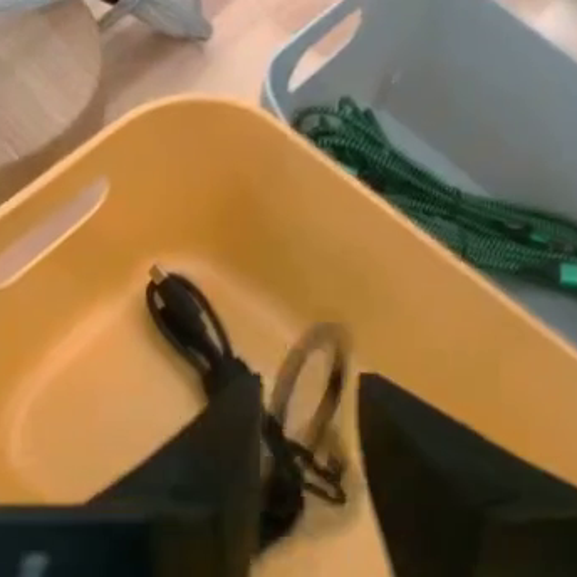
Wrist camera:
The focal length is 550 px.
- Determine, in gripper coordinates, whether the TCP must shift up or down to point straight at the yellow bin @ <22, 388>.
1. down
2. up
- 1
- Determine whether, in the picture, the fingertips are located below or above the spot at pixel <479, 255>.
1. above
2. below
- 2
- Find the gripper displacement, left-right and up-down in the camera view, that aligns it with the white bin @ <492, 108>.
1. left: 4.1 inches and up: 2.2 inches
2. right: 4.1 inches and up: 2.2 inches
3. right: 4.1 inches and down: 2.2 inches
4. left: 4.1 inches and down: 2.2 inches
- 2
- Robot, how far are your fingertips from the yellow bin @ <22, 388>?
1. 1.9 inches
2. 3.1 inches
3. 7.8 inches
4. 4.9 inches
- 4
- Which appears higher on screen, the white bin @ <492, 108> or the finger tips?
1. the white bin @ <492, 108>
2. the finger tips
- 1
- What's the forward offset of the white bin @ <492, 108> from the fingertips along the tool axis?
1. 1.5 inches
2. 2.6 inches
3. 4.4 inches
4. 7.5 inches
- 4
